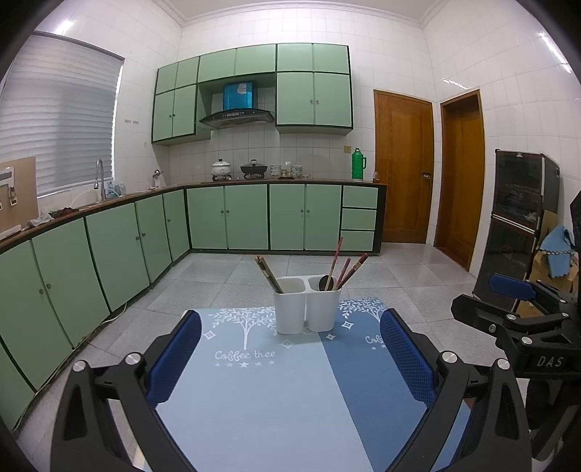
Query: How much distance separates the camera from the white two-compartment utensil holder near column 307, row 309?
(1) 2.9 feet
(2) 9.6 feet
(3) 5.3 feet
(4) 1.6 feet
Result: (4)
Query: Give me the depth of the dark spoon near column 323, row 283.
(1) 1.7 feet
(2) 1.0 feet
Result: (1)
Query: Which is nearer to the camera, would you say: the blue tablecloth near column 276, row 399 or the surface at column 426, row 284?
(1) the blue tablecloth near column 276, row 399
(2) the surface at column 426, row 284
Result: (1)
Query: Camera-to-tiled floor near column 399, row 283 range?
(1) 10.6 feet
(2) 5.7 feet
(3) 3.1 feet
Result: (2)
Query: Tell me the distance from the camera to the surface at column 260, row 169.
(1) 31.2 feet
(2) 7.6 feet
(3) 15.4 feet
(4) 3.7 feet
Result: (2)
Query: How far back from the lens is the surface at column 465, row 282?
(1) 11.6 feet
(2) 5.4 feet
(3) 2.6 feet
Result: (2)
Query: Roughly how far is the tiled floor near column 399, row 283 from the surface at column 128, row 347 in the actual scene?
(1) 2.2 feet
(2) 3.8 feet
(3) 1.2 feet
(4) 6.8 feet
Result: (4)
Query: If I'm looking through this camera, how far away is the surface at column 413, row 215?
(1) 22.9 feet
(2) 8.8 feet
(3) 37.0 feet
(4) 14.2 feet
Result: (2)
